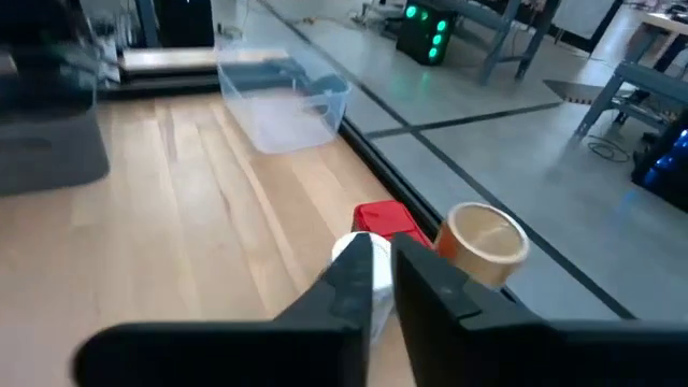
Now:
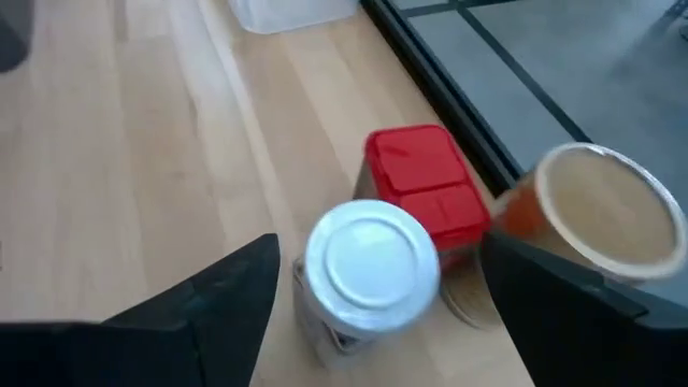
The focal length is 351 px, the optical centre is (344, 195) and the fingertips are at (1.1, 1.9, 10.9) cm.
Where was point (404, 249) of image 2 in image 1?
[383, 254]
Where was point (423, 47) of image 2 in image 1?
[382, 158]
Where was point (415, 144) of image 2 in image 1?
[383, 210]
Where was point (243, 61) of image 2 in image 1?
[260, 172]
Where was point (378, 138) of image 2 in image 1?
[362, 207]
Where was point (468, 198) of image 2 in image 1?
[416, 238]
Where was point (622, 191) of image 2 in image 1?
[495, 225]
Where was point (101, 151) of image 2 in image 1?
[163, 232]
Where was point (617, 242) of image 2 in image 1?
[492, 247]
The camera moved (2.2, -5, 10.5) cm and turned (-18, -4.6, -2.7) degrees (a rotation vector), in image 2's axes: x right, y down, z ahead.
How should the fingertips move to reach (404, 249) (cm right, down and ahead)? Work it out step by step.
In image 1: (383, 254)
Lens distortion: small
With the camera's turn undone = (383, 254) rotated by (18, 4.6, 2.7) degrees = (412, 145)
Disparity in y = 145 − 249 = -104 px
Pixels from centre = 145 − 195 = -50 px
Depth = (focal length × move down − pixels from centre × move ahead) / disparity = (351 × (-5) − (-50) × 10.5) / (-104) = (-1755 − (-525)) / (-104) = -1230 / (-104) = 11.8 cm
Right of the camera = (x − centre x) × depth / focal length = (404 − 344) × 11.8 / 351 = 2.0 cm
Down from the camera = (y − centre y) × depth / focal length = (249 − 195) × 11.8 / 351 = 1.8 cm
Offset = (right, down, depth) − fingertips = (2.0, 1.8, 11.8) − (1.1, 1.9, 10.9) = (0.9, -0.1, 0.9) cm
Between the fingers? maybe
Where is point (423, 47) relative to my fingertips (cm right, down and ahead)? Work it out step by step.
In image 1: (382, 158)
Lens distortion: small
With the camera's turn undone = (382, 158) rotated by (18, 4.6, 2.7) degrees = (420, 40)
Disparity in y = 40 − 47 = -7 px, too small to triangulate
Depth by eye ≈ 31.5 cm
Right of the camera = (x − centre x) × depth / focal length = (423 − 344) × 31.5 / 351 = 7.1 cm
Down from the camera = (y − centre y) × depth / focal length = (47 − 195) × 31.5 / 351 = -13.3 cm
Offset = (right, down, depth) − fingertips = (7.1, -13.3, 31.5) − (1.1, 1.9, 10.9) = (6.0, -15.2, 20.6) cm
Between the fingers? no
